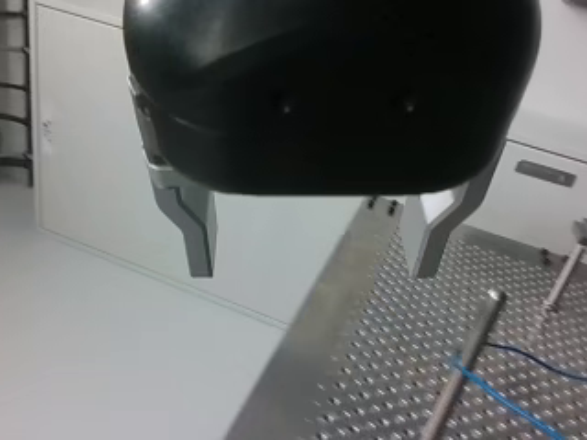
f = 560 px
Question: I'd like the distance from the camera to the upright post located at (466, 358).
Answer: 0.352 metres

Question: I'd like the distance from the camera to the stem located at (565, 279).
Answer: 0.640 metres

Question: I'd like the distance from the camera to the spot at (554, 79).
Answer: 1.344 metres

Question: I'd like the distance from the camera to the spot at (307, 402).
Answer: 0.436 metres

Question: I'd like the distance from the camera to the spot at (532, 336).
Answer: 0.593 metres

